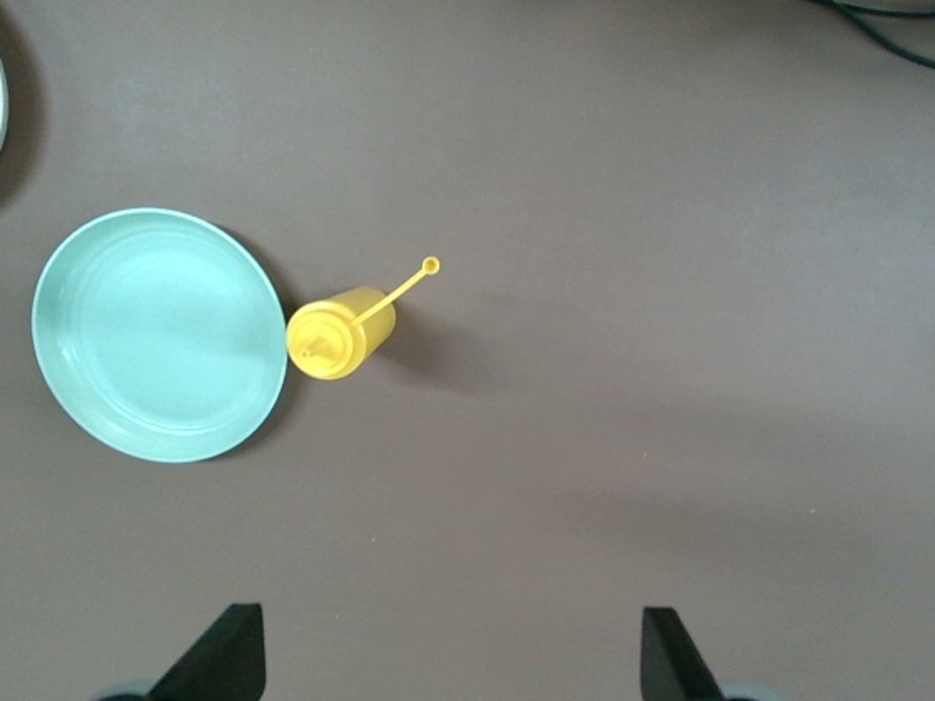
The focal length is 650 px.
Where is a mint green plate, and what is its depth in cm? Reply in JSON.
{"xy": [157, 324], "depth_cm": 51.5}
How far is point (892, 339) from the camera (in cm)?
52.3
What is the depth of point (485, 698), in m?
0.592
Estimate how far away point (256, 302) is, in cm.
50.6
